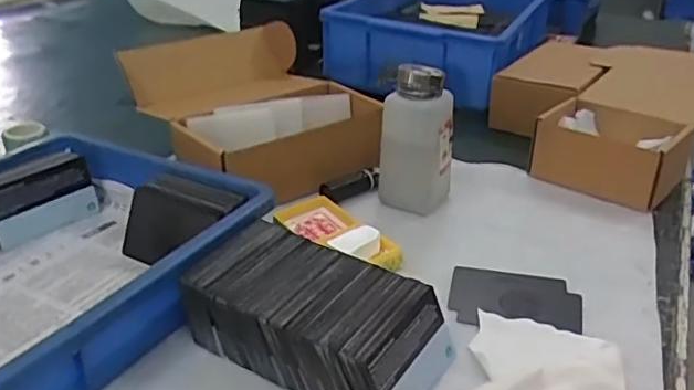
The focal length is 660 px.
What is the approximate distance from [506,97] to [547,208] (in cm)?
21.5

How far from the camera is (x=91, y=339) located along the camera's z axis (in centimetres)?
37.3

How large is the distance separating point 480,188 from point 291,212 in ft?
0.585

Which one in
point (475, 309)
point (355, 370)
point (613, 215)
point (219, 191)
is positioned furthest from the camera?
point (613, 215)

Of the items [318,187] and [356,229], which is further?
[318,187]

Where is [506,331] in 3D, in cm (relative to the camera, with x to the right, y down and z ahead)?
(10.9, 9.3, 44.1)

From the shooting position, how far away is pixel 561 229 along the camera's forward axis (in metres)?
0.539

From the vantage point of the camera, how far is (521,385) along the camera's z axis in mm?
385

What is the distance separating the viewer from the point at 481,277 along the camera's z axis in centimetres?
49.6

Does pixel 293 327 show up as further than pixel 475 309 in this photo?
No

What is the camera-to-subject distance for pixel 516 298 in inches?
18.50

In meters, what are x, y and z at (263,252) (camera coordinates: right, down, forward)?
(-0.055, 0.038, 0.439)

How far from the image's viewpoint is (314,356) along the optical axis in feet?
1.210

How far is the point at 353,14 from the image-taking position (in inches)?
30.72

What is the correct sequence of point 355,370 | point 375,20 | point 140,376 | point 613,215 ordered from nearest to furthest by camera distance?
point 355,370 < point 140,376 < point 613,215 < point 375,20

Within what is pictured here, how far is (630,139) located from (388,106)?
24.5cm

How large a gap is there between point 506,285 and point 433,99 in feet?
0.529

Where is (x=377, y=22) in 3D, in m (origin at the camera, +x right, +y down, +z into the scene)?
(0.036, -0.201, 0.768)

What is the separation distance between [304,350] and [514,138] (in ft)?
1.447

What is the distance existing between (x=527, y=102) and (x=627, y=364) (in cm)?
40.3

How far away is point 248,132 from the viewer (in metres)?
0.639

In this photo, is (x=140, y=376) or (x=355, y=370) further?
(x=140, y=376)

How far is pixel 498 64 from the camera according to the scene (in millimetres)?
750
